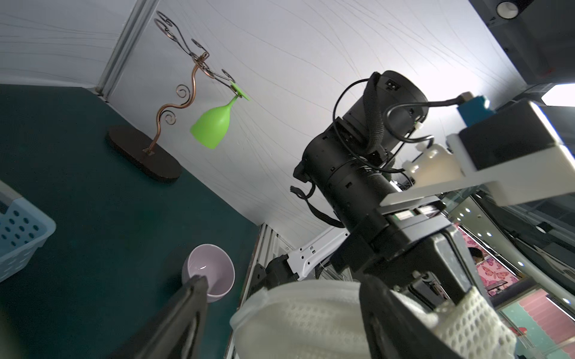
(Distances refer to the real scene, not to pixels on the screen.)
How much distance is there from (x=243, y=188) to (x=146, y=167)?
0.321 metres

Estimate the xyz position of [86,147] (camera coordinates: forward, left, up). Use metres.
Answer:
(0.496, 0.485, 0.061)

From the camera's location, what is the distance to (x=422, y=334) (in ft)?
0.200

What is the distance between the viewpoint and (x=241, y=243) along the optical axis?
646mm

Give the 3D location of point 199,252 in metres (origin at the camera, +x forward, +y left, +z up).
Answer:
(0.449, 0.187, -0.165)

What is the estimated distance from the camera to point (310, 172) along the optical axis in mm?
229

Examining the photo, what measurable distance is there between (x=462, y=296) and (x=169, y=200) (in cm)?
61.0

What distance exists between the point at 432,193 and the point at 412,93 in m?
0.096

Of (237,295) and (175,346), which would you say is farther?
(237,295)

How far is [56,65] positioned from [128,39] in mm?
197

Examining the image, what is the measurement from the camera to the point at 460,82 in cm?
63.2

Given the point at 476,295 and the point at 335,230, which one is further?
the point at 335,230

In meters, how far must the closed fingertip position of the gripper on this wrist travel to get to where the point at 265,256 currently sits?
0.625

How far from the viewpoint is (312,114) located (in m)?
0.682

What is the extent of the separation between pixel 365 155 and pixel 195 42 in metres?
0.668

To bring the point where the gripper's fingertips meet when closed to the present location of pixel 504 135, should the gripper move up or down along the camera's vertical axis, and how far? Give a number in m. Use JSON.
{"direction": "up", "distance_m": 0.068}

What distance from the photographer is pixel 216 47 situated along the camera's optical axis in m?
0.641

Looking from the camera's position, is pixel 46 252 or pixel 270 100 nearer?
pixel 46 252

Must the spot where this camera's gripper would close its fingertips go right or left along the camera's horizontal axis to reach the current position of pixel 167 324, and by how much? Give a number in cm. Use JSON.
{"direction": "left", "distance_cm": 3.9}

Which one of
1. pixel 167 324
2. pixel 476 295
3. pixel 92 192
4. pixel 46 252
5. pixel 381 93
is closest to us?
pixel 167 324

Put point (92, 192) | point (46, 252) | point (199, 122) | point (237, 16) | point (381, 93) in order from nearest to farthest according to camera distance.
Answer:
point (381, 93) < point (46, 252) < point (92, 192) < point (199, 122) < point (237, 16)

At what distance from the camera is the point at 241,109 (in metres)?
0.694

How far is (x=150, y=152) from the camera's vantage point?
601mm

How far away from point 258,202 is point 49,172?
549mm

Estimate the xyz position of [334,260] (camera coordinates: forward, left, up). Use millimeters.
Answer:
(178, -45, -72)

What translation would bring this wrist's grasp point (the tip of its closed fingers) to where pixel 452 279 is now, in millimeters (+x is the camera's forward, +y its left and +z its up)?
(29, -104, -11)

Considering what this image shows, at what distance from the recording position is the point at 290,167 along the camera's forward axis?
0.743 metres
